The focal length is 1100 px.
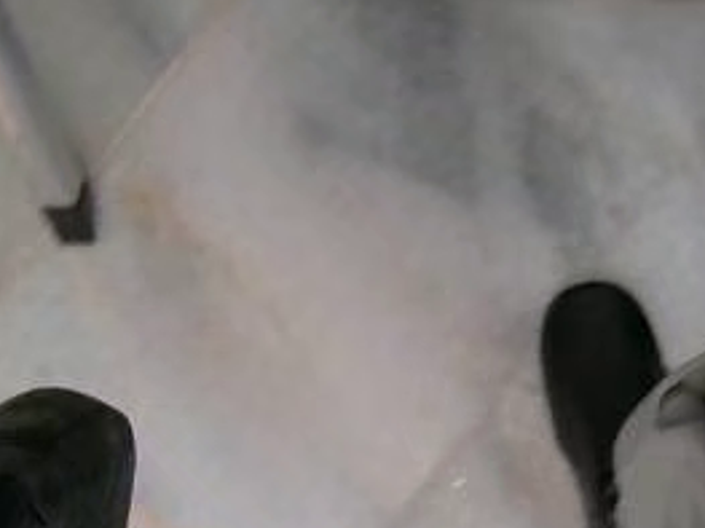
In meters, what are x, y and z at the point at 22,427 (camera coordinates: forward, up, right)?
(0.086, -0.013, -0.026)

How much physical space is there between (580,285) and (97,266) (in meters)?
0.281

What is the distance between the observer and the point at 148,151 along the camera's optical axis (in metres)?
0.636

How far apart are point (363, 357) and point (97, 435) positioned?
535 millimetres

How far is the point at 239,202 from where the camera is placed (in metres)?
0.632

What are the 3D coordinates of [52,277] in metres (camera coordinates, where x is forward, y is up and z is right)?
(0.637, -0.008, -0.175)

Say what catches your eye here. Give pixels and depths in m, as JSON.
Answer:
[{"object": "marble floor", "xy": [349, 218], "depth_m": 0.628}]

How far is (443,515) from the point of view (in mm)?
620

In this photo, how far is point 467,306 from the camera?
623 mm

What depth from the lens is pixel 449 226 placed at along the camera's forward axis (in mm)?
625

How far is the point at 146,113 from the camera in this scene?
636 mm

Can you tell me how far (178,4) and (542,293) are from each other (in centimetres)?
26.8

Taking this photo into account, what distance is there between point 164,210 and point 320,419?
15.1cm

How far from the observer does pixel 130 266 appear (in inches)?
25.00

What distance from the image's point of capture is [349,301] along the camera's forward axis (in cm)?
62.7
